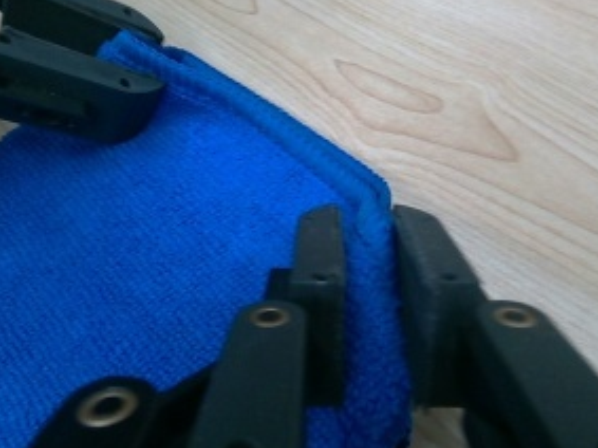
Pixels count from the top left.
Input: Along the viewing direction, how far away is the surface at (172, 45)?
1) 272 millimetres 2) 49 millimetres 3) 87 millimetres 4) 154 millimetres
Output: 4
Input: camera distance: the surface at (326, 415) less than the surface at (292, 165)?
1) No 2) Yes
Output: 2
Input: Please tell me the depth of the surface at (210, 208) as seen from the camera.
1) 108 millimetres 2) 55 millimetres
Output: 1
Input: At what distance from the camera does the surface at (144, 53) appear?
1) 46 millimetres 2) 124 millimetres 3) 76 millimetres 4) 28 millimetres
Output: 2
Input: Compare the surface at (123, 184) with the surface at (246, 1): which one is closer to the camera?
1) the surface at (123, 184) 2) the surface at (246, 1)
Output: 1
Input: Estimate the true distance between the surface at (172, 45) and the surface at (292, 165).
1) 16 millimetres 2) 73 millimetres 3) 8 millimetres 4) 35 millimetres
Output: 2
